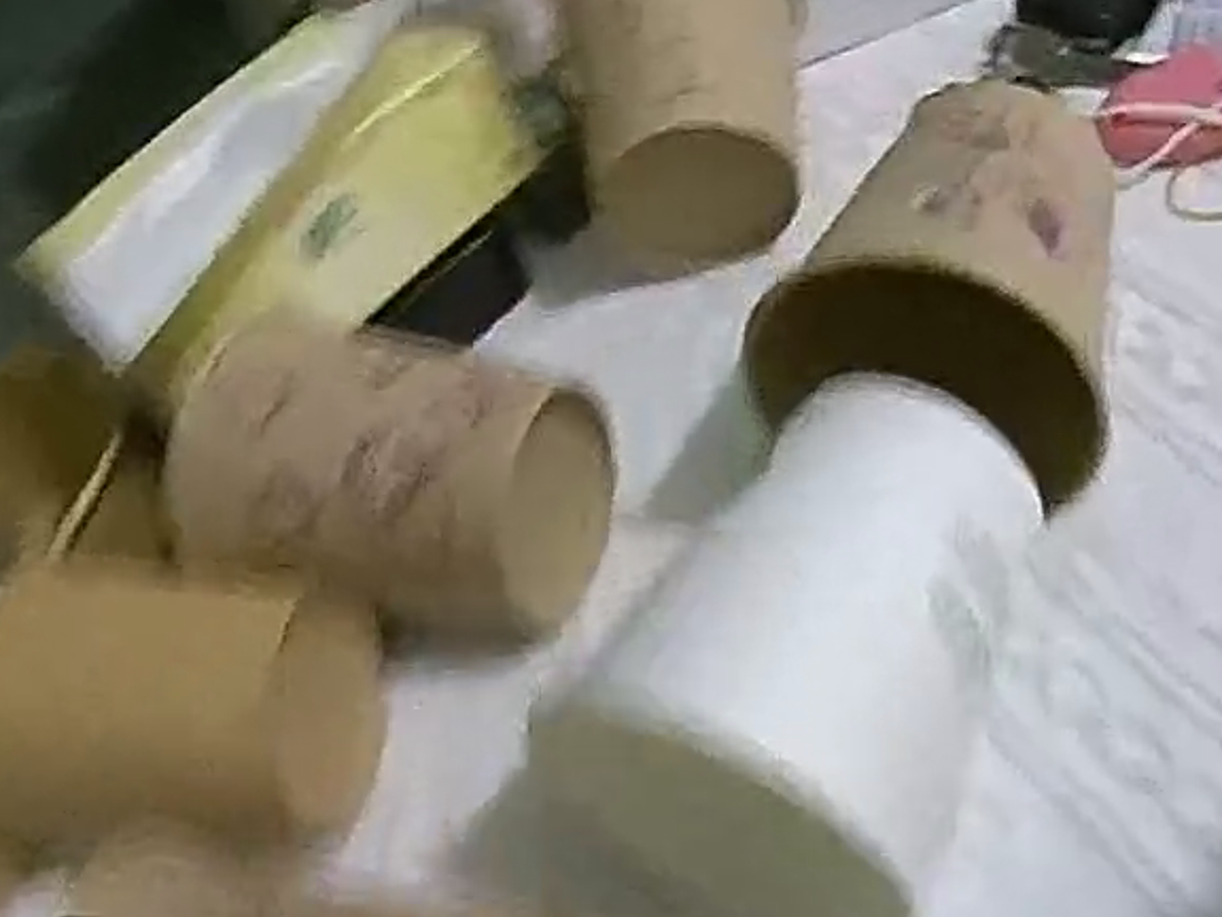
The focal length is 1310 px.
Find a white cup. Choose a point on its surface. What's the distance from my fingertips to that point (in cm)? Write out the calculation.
Where the fingertips would meet: at (693, 895), depth ≈ 13.1 cm
White cup: at (775, 729), depth ≈ 19.5 cm
Forward = object depth - fingertip depth = 19.5 - 13.1 = 6.4 cm
Right of the fingertips ≈ 1.2 cm
Down from the fingertips ≈ -0.9 cm
Straight-line distance = √(forward² + right² + down²) = √(6.4² + 1.2² + (-0.9)²) = 6.6 cm
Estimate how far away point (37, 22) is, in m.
0.819
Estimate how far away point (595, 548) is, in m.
0.303
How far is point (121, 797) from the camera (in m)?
0.263
